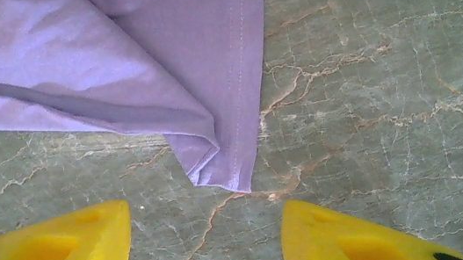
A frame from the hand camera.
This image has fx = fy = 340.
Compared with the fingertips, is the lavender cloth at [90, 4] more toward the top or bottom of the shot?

The lavender cloth at [90, 4] is closer to the top edge than the fingertips.

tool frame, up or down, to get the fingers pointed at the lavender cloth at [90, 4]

The gripper should go up.

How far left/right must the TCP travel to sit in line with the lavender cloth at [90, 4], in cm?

It's 6.6 centimeters to the left.

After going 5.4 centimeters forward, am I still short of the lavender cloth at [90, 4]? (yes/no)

Yes

